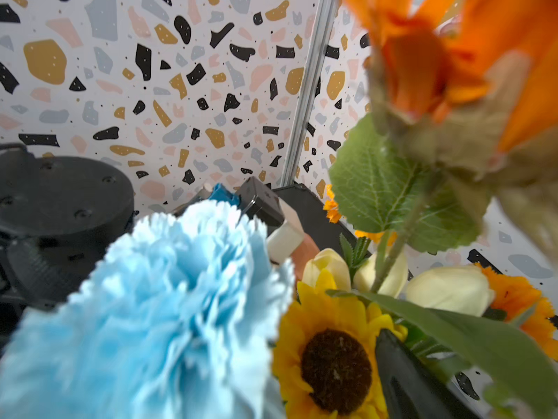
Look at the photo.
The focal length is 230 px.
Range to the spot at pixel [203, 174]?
I'd estimate 664 millimeters.
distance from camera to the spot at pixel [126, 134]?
The camera is 517 millimeters from the spot at pixel [126, 134].
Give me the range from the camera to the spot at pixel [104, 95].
Looks like 461 millimeters.
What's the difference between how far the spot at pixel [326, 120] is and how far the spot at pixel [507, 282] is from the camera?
440 millimeters behind.
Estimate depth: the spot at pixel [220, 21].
Close to 479 millimeters.
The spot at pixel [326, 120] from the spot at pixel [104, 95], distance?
I'd say 500 millimeters.
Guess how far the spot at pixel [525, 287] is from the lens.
181 millimeters.
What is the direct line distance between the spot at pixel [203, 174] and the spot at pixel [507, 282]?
Estimated: 638 millimeters.
